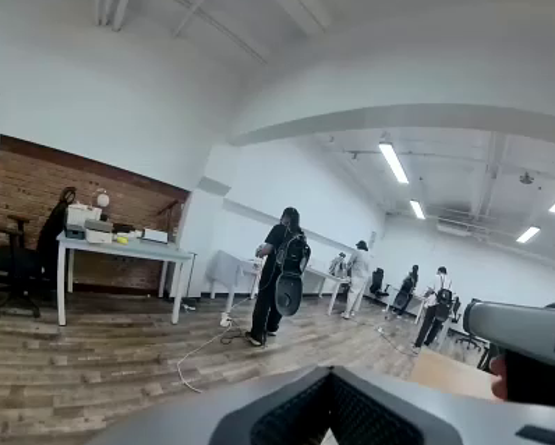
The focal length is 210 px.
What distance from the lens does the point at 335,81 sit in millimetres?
1532

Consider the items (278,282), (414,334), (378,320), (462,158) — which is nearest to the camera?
(278,282)

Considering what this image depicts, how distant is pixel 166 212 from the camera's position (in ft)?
8.980

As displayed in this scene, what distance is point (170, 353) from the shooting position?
5.210 ft

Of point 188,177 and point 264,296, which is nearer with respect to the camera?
point 264,296

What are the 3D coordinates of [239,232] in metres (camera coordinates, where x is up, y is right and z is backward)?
(-0.157, -0.646, -3.604)

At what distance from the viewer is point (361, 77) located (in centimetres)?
134.4

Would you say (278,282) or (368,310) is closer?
(278,282)

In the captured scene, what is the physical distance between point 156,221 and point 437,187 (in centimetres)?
555.4

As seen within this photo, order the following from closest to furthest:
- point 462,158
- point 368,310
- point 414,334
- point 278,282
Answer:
point 278,282 < point 462,158 < point 414,334 < point 368,310

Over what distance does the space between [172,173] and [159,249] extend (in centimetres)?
98.4

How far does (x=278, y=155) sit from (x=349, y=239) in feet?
10.497

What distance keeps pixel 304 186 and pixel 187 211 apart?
234.9 cm

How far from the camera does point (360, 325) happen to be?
12.131ft

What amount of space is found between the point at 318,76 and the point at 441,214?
18.782ft

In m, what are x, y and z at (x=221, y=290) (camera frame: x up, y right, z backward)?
(-1.142, -1.002, -3.520)

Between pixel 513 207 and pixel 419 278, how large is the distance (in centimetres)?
336.7

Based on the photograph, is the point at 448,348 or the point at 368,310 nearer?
the point at 448,348

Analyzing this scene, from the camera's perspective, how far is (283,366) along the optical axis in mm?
1813

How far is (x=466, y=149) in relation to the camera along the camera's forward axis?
2624mm

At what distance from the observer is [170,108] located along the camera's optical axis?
243.4 centimetres

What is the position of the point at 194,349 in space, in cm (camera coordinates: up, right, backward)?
(-115.4, -84.3, -176.4)

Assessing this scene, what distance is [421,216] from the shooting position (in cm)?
526.8
